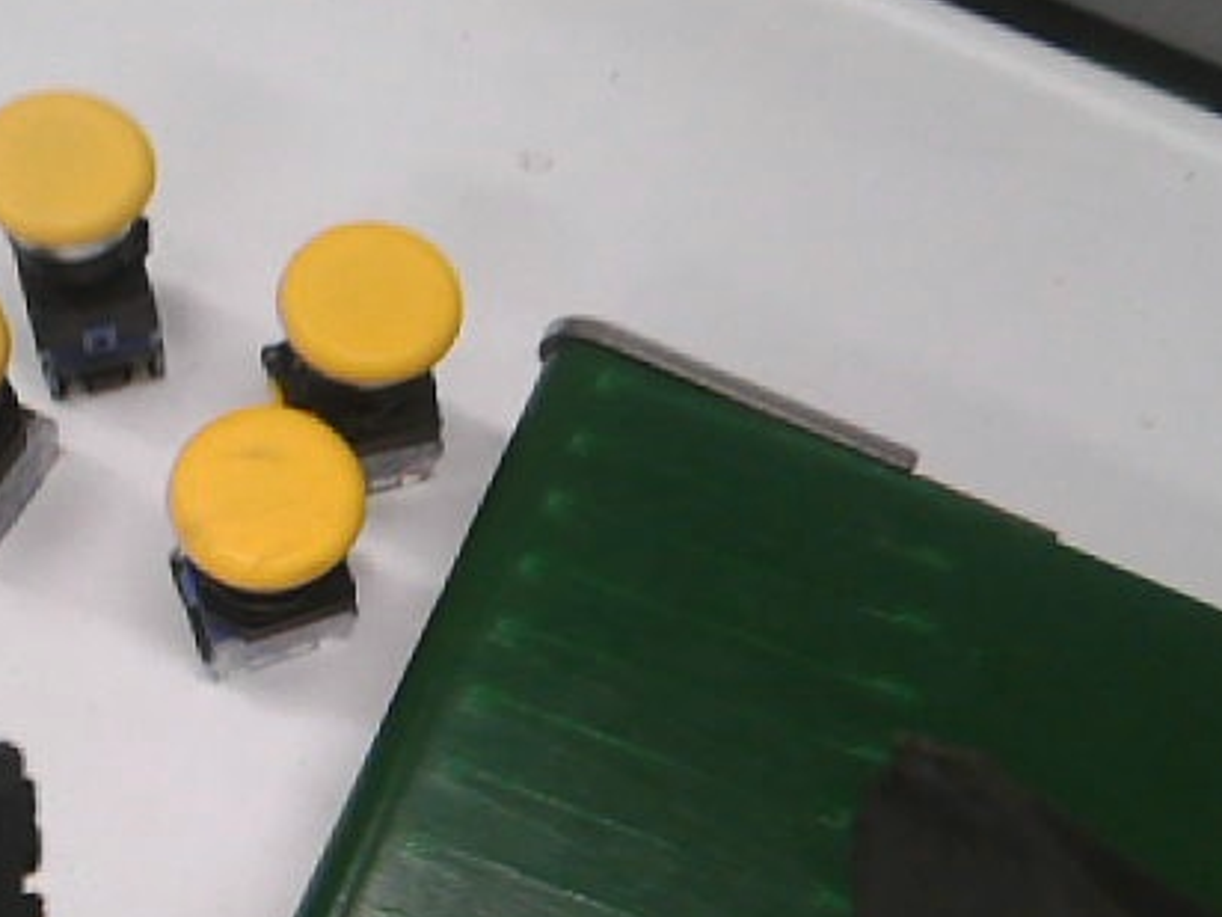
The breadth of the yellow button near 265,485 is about 0.037 m.
